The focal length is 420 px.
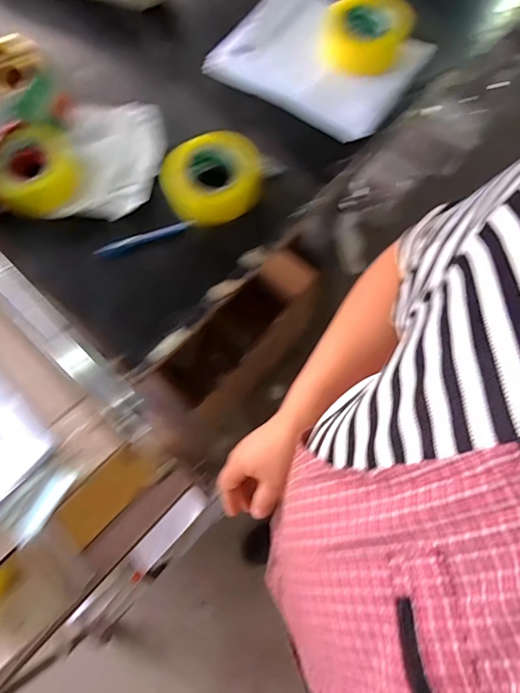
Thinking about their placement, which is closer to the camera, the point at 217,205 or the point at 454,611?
the point at 454,611

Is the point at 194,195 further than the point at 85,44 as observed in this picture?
No

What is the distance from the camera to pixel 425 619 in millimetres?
189

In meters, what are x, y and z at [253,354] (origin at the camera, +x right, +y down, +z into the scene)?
(-0.018, 0.023, 1.176)

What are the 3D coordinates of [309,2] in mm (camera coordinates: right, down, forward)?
(90, -617, 740)

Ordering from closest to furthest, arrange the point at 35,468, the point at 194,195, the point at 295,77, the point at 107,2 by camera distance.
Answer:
the point at 35,468 → the point at 194,195 → the point at 295,77 → the point at 107,2

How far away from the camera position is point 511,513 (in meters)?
0.166

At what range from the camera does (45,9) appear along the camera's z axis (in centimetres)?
85.4

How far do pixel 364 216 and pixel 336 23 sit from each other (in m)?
0.561

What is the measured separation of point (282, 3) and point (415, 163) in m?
0.746

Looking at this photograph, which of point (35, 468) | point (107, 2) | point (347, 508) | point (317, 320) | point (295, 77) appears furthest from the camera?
point (317, 320)

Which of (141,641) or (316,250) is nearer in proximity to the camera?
(316,250)

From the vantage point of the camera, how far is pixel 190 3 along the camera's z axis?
0.842 m

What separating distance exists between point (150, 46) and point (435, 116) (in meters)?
0.904

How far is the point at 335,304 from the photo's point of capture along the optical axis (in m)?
1.130

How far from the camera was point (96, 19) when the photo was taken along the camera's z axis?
0.820m

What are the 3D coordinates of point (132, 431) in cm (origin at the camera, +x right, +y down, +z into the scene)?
(-14.6, 9.8, 47.8)

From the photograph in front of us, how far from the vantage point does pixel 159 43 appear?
2.641ft

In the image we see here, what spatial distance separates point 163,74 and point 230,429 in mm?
884

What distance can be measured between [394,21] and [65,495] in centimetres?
88.8

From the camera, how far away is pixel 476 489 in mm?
177

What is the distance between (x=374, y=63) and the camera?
0.701 metres

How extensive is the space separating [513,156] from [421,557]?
157.8cm
